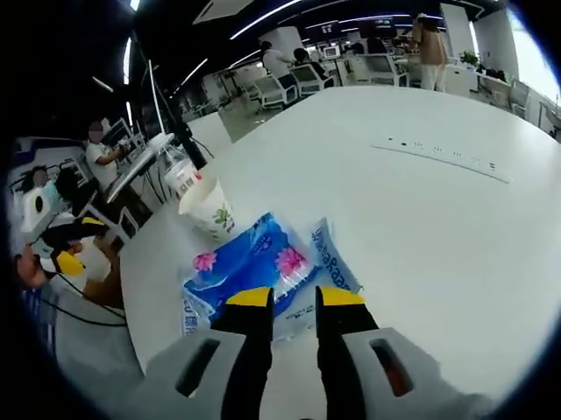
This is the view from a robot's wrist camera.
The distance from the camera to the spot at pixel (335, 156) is 33.2 cm.
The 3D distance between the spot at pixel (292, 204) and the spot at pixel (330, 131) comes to 24.4 cm.
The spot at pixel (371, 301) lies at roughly 14.3 cm from the camera.
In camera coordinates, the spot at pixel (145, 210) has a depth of 148.9 cm.
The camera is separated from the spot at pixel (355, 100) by 57.1 cm.
